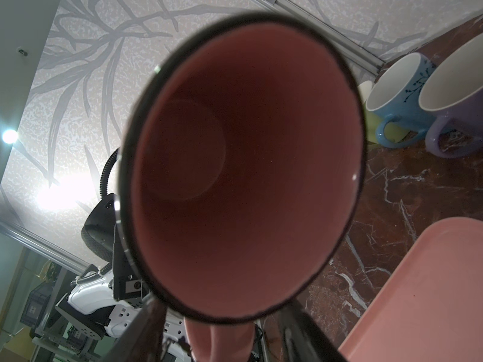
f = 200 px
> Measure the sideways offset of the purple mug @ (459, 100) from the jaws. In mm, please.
The horizontal offset in the image from the tool tip to the purple mug @ (459, 100) is 270 mm to the right.
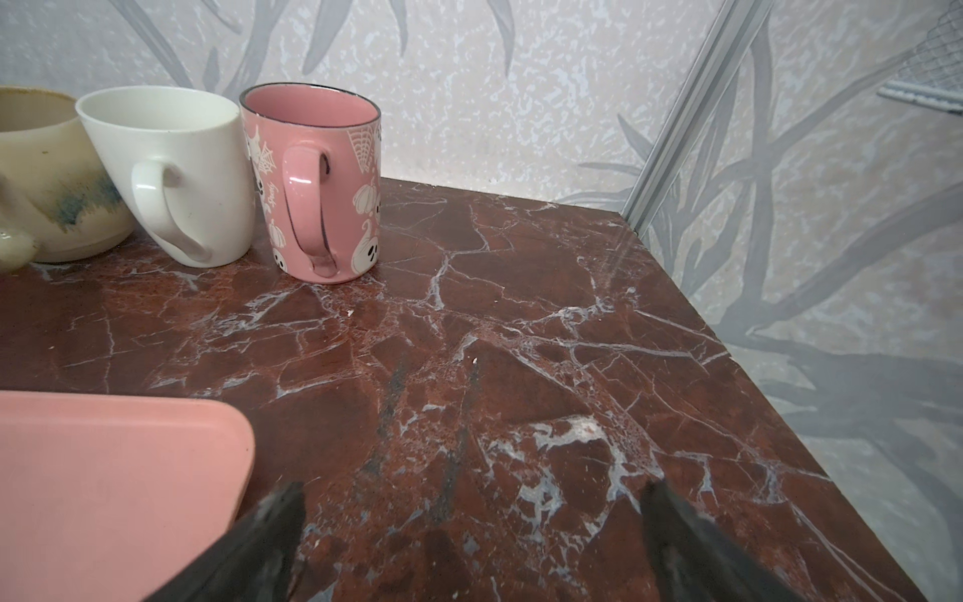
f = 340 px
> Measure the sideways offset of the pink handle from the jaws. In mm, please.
The horizontal offset in the image from the tool tip to the pink handle is 92 mm to the left.
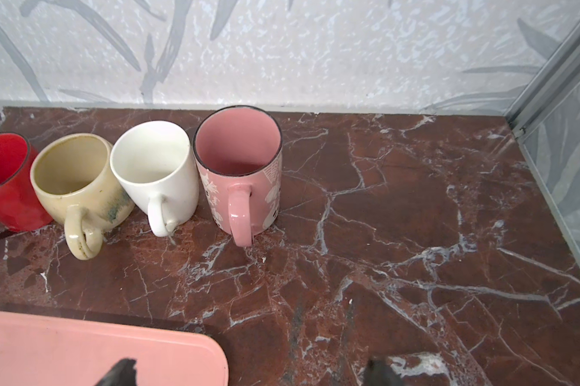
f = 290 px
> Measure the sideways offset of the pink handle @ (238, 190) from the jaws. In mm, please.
The horizontal offset in the image from the tool tip to the pink handle is 10 mm to the left.
